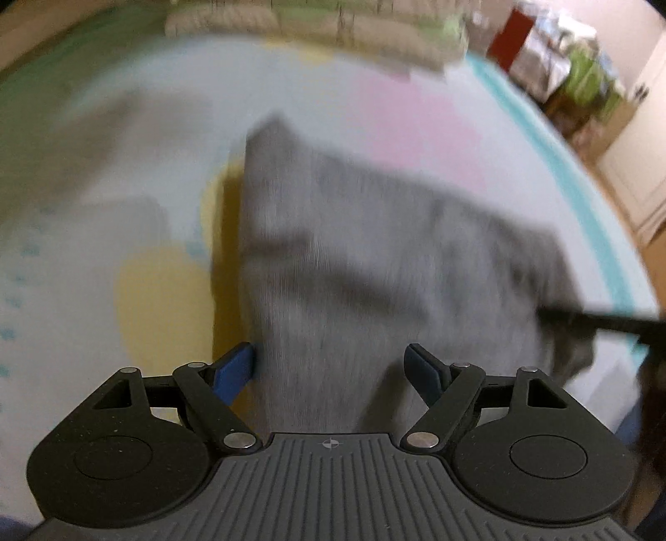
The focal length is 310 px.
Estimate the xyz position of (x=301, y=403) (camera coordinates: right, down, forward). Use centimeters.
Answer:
(-1.6, 5.1, 12.9)

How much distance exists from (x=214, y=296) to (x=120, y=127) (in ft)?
0.77

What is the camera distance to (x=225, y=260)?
0.19m

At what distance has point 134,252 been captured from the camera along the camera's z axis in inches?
6.80

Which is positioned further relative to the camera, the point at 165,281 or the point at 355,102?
the point at 355,102

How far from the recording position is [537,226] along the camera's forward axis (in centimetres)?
32.0

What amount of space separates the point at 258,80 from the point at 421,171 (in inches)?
9.38

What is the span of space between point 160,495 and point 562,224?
48.7cm

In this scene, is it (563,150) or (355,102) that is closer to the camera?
(355,102)

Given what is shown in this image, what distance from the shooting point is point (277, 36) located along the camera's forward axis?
1.422ft

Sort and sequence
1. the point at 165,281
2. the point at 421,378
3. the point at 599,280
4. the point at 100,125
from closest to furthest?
the point at 421,378, the point at 165,281, the point at 100,125, the point at 599,280

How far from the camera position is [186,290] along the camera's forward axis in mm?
172

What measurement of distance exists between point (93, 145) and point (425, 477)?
34.9 centimetres

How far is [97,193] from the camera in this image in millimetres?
185

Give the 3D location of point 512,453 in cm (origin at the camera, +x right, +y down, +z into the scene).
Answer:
(3.8, 3.6, 5.2)

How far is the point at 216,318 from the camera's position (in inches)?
6.67

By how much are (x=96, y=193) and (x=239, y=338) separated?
174 mm

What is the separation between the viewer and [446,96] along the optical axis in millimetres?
448

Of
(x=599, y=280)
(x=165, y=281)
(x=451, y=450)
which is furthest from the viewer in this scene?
(x=599, y=280)

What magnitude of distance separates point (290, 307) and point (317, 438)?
83 mm

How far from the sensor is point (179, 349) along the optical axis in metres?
0.15

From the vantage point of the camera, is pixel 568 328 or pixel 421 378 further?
pixel 568 328

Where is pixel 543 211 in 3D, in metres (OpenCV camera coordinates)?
(0.282, -0.102, 0.348)
